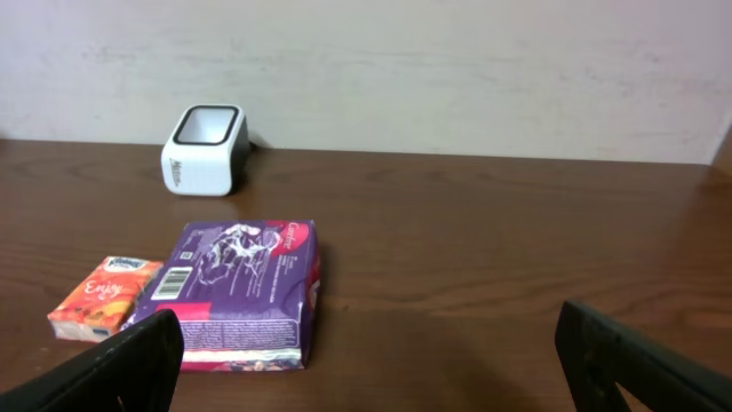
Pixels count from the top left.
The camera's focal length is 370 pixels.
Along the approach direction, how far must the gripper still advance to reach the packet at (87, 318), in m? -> 0.136 meters in the pointing direction.
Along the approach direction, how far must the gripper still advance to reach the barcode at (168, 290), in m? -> 0.137 meters in the pointing direction.
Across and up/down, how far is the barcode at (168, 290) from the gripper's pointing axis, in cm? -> Shift 13.7 centimeters left and 9.1 centimeters down.
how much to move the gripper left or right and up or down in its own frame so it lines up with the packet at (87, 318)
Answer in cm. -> Move the gripper 20.2 centimeters left and 11.6 centimeters down.
